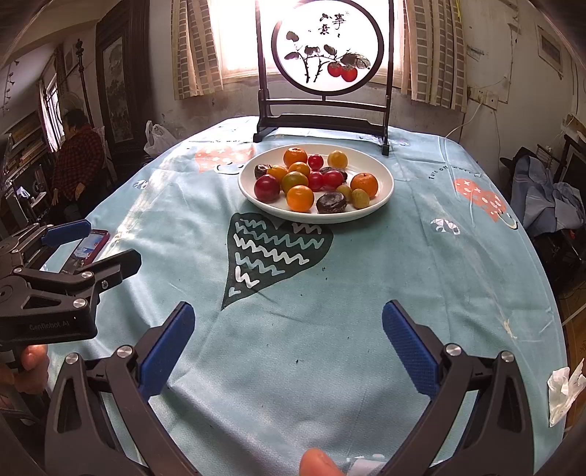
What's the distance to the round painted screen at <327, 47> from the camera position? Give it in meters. It's 0.410 meters away.
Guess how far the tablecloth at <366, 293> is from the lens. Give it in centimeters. I'd say 22.5 centimeters.
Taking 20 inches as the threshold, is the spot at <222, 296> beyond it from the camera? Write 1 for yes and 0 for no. 0
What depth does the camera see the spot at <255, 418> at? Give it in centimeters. Looks like 13.8 centimeters.
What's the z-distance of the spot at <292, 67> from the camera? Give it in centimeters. About 48.7 centimeters from the camera.
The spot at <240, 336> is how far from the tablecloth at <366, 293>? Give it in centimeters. approx 13.6 centimeters
